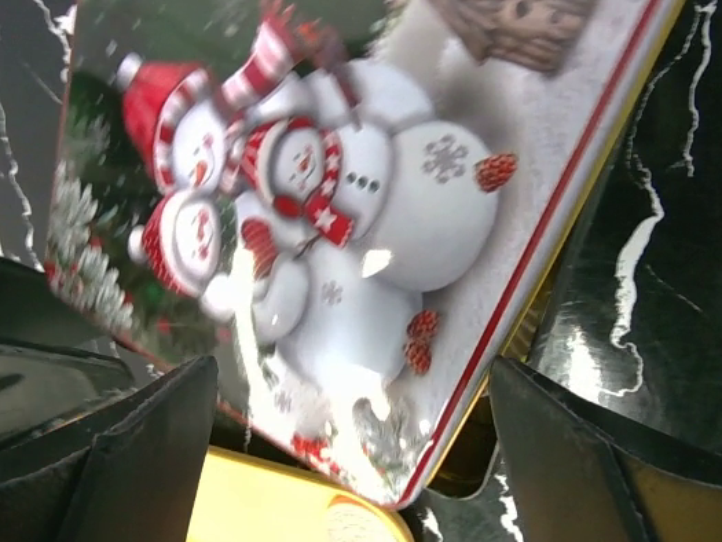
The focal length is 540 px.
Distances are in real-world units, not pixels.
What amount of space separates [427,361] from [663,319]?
10.1cm

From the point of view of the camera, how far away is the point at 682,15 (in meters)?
0.165

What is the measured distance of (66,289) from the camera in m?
0.205

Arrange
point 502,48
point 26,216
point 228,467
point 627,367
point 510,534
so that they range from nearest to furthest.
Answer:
point 502,48
point 627,367
point 510,534
point 228,467
point 26,216

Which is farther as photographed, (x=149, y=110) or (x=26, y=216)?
(x=26, y=216)

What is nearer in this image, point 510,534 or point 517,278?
point 517,278

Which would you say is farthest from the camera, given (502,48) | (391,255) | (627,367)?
(627,367)

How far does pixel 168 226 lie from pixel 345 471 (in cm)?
9.5

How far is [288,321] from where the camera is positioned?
0.157 m

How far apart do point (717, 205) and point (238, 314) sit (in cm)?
15.6

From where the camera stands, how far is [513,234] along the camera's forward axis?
12.7 centimetres

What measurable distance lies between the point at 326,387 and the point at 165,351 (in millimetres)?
66

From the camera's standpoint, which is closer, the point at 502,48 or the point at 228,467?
the point at 502,48

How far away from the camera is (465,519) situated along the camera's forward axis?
24.3 cm

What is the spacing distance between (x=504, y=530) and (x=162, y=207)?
0.198 m

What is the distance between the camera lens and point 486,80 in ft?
0.394

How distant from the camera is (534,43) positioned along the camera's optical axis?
4.49 inches

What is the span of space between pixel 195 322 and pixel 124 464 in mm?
89

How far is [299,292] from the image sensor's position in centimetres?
15.3

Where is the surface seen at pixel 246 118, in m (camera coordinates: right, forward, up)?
(-0.032, 0.151, 0.042)

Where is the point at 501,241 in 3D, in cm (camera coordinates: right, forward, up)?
(3.3, 12.9, 0.7)

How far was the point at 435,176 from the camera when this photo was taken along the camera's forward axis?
130mm

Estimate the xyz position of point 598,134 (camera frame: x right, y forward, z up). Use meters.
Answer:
(0.051, 0.116, 0.029)
